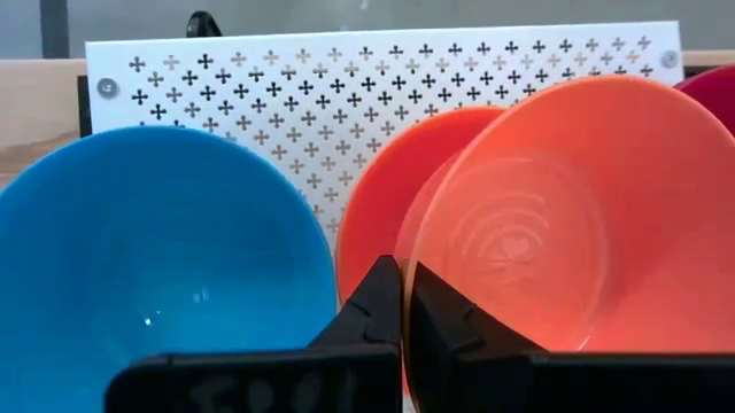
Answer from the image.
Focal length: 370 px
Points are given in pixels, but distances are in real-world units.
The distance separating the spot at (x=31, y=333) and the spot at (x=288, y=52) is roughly 16cm.
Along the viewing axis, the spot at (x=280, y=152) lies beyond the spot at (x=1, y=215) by 6cm.
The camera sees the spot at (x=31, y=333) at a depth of 13cm.
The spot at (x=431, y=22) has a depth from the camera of 120cm.
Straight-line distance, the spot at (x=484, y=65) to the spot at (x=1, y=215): 21cm.
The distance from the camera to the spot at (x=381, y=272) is 9cm.
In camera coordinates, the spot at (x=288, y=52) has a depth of 19cm.
